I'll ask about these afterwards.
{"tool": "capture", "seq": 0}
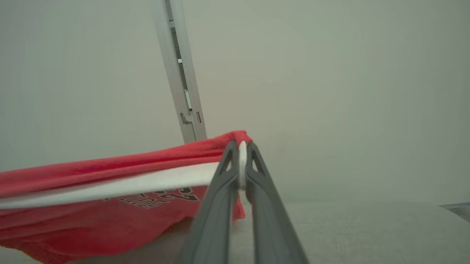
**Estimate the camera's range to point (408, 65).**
Roughly 43.8cm.

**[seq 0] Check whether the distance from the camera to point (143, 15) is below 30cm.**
No.

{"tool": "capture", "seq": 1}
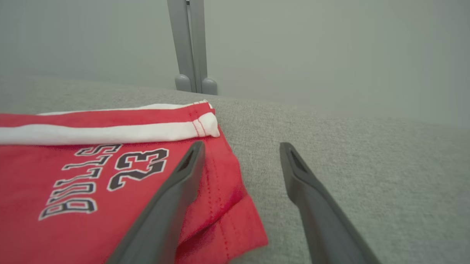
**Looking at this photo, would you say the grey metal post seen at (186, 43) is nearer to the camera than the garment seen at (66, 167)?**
No.

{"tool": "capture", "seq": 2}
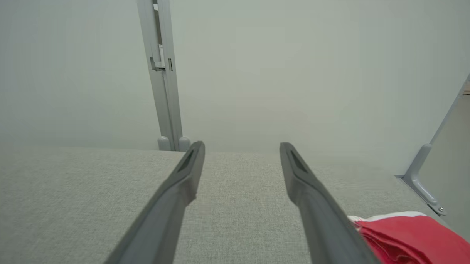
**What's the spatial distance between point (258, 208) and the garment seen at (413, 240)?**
Roughly 16.0cm.

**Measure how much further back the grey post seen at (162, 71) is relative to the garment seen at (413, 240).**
Roughly 40.3cm.

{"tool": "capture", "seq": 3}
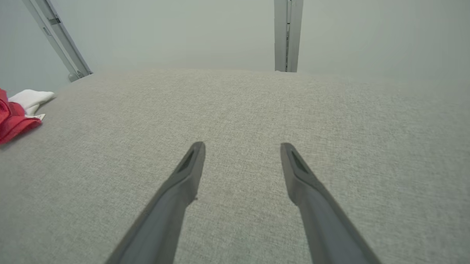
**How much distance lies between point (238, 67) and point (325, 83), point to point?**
Roughly 43.8cm.

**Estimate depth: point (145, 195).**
Roughly 17.5cm.

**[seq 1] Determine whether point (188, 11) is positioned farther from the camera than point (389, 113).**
No.

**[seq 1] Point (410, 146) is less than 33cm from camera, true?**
Yes.

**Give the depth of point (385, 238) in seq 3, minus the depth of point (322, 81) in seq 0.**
-33.9cm.

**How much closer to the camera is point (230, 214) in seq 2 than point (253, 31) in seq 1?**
15.6cm.

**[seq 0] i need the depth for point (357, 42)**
Roughly 42.9cm.

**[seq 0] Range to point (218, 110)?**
Roughly 50.4cm.

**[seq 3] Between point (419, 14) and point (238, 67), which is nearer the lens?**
Point (419, 14).

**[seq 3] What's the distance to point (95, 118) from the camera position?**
Roughly 29.3cm.

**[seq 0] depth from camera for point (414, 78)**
Roughly 44.8cm.

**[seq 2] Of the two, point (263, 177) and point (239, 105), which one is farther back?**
Point (239, 105).

